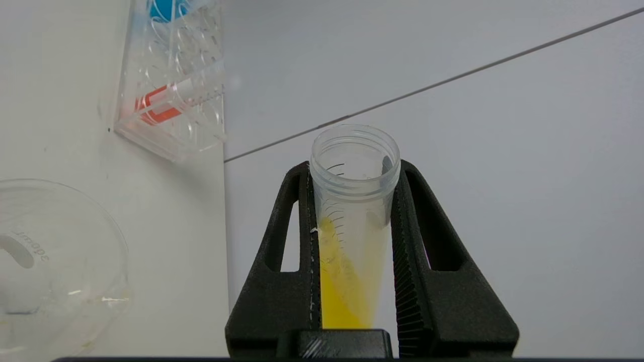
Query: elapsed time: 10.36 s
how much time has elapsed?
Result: 10.36 s
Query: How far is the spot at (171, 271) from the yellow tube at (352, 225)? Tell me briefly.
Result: I get 28.0 cm.
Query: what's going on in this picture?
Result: a black gripper is holding an open clear plastic tube with yellow on it over a pale surface, with a clear rack and a round clear container off to the left.
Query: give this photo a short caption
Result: gripper holding an open plastic tube
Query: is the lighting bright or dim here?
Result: fairly soft and a bit dim
